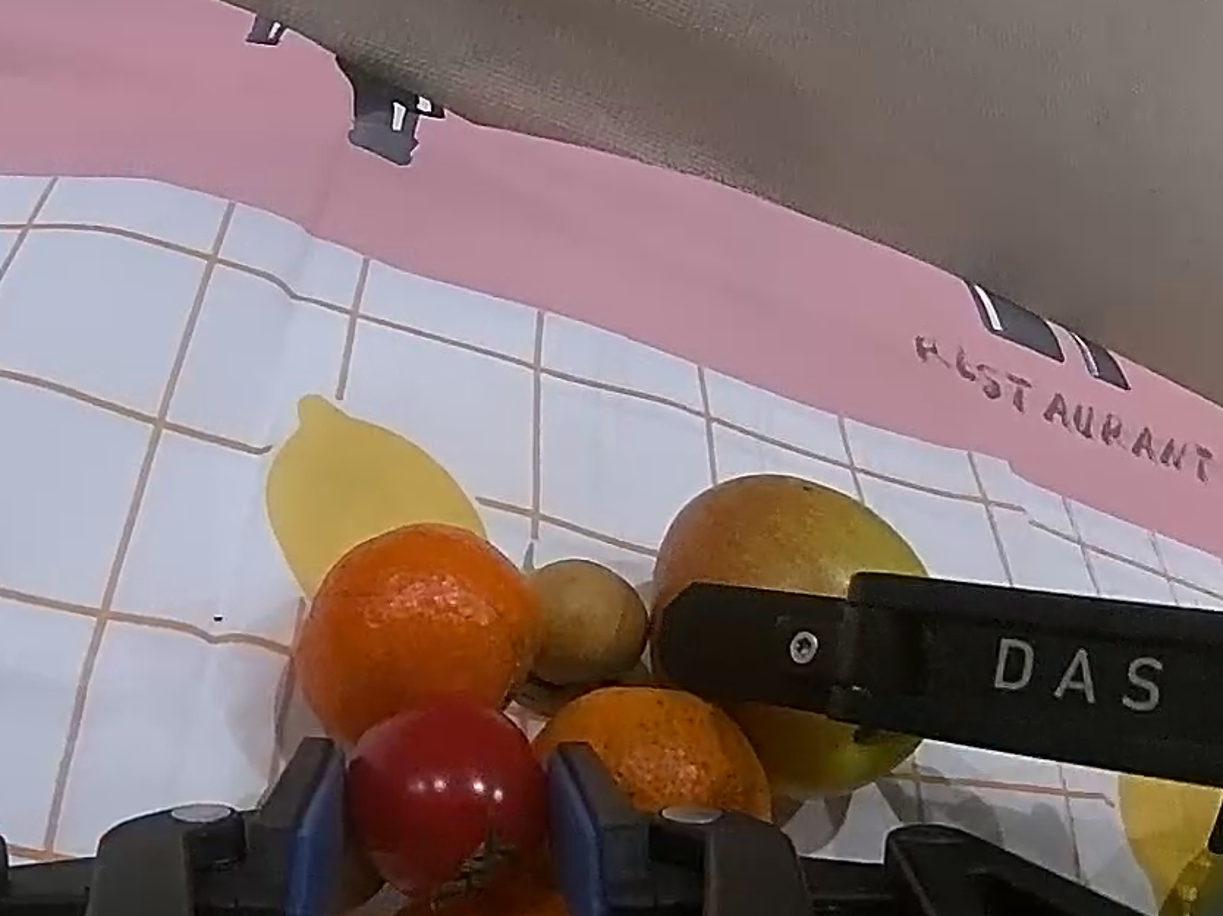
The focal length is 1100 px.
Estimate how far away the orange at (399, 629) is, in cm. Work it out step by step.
Actual size ≈ 4.1 cm
Opposite edges: (295, 655), (531, 597)
Apparent size = √((531 − 295)² + (655 − 597)²) = 243 px
Depth = focal length × actual size ÷ apparent size = 1100 × 4.1 ÷ 243 = 18.6 cm
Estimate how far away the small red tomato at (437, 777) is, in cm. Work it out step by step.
Actual size ≈ 2.6 cm
Opposite edges: (415, 708), (473, 884)
Apparent size = √((473 − 415)² + (884 − 708)²) = 185 px
Depth = focal length × actual size ÷ apparent size = 1100 × 2.6 ÷ 185 = 15.5 cm
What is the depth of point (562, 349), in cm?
28.4
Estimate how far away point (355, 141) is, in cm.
29.7
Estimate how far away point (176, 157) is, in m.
0.278
